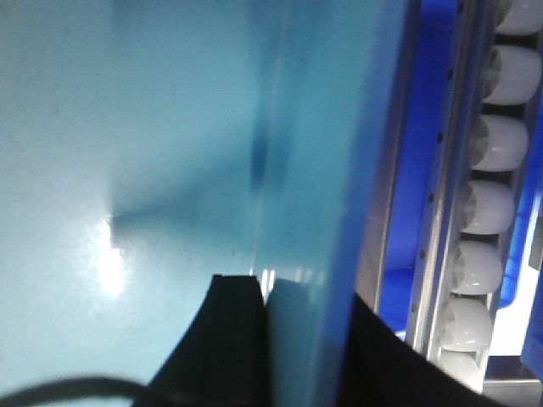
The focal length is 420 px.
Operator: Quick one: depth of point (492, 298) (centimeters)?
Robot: 22.3 centimeters
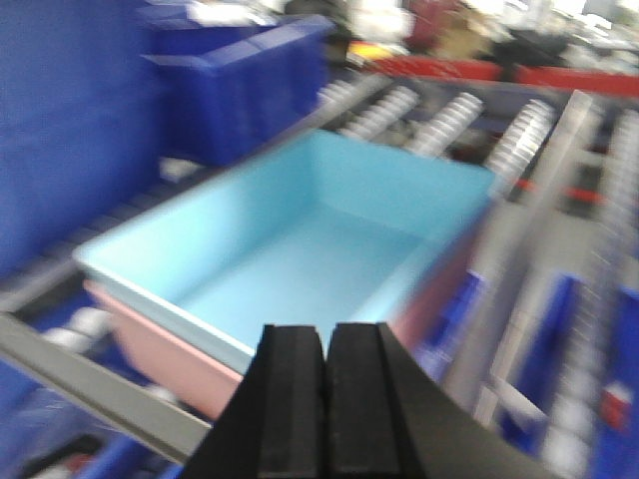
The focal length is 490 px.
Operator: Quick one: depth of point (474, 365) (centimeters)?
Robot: 44.4 centimeters
